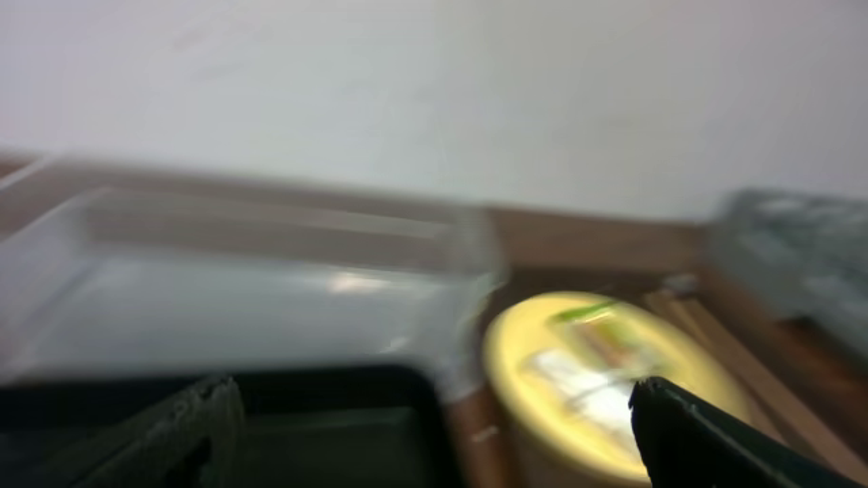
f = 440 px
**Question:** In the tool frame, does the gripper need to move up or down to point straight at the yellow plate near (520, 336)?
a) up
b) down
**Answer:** b

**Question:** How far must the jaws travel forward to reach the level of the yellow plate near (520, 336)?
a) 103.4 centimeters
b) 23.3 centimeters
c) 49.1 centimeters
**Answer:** b

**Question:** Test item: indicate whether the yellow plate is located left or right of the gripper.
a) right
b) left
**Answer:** a

